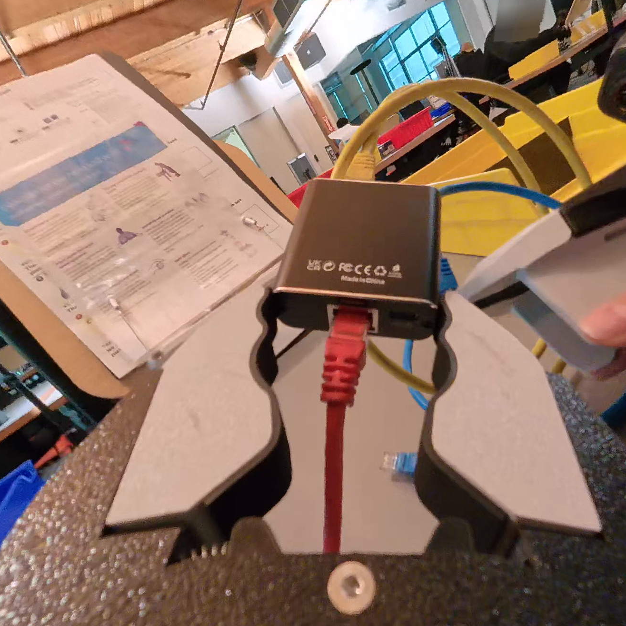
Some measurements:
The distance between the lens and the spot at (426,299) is 4.3in.
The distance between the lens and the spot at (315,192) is 5.7in.
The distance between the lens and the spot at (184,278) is 19.2in.
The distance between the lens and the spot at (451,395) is 3.1in.
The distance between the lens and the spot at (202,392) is 3.4in.
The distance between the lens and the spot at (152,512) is 2.5in.
